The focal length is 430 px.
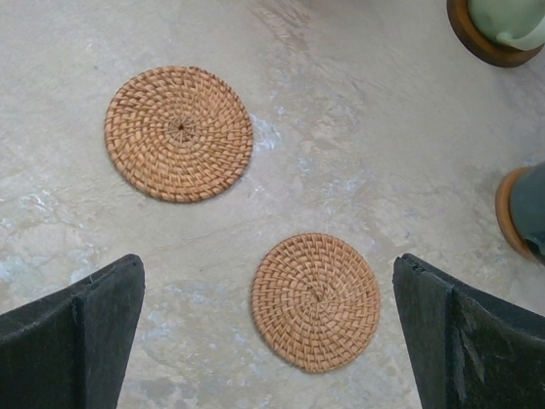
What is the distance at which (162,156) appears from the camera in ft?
1.002

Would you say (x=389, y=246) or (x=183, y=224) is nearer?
(x=183, y=224)

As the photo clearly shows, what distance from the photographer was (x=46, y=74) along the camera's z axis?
0.304 meters

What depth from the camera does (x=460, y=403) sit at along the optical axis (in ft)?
0.318

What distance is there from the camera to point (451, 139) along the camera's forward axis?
38.0cm

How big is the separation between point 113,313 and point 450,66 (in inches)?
15.31

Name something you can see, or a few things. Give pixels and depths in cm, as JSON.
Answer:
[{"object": "small wicker coaster", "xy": [315, 300], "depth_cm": 30.6}, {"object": "wider wicker coaster", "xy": [179, 133], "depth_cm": 31.2}]

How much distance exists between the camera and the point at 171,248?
295mm

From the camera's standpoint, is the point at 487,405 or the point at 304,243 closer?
the point at 487,405

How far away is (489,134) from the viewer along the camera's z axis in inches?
15.46

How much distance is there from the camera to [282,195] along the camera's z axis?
0.326m

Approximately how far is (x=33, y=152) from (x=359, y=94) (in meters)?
0.257

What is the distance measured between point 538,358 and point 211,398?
247 millimetres

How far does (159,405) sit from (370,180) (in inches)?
8.97

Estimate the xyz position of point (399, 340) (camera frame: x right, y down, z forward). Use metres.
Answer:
(0.097, 0.104, 0.320)

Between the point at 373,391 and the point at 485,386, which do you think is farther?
the point at 373,391

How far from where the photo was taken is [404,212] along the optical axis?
0.349 m

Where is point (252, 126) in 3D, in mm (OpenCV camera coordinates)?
(-15, -60, 334)
